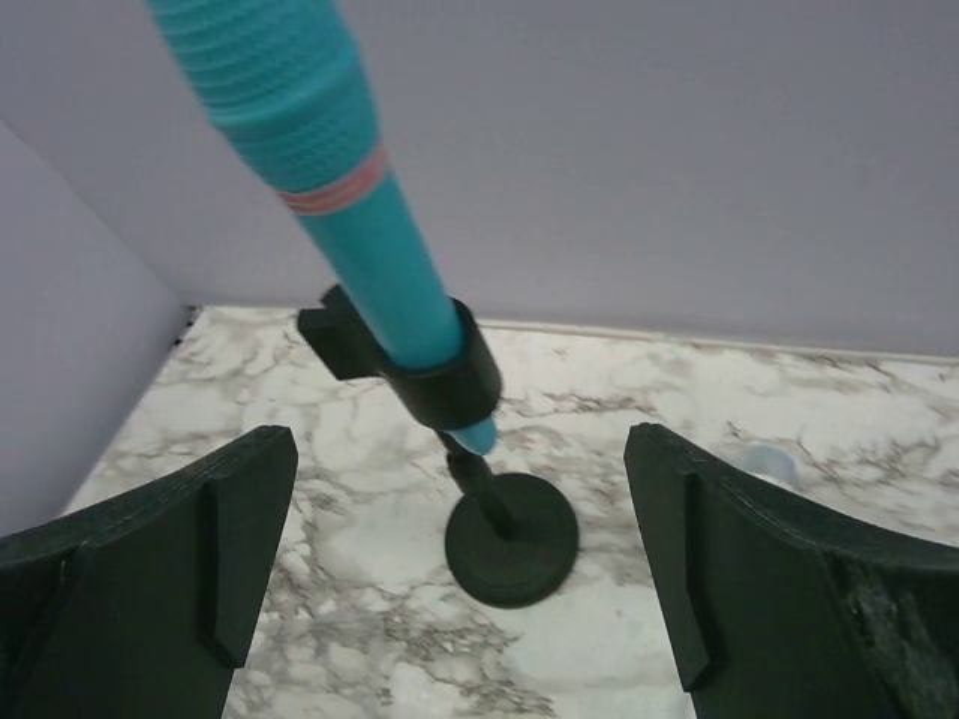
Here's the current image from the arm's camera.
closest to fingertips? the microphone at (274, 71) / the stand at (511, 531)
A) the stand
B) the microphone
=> B
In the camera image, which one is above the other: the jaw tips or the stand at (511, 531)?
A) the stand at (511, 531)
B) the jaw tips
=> B
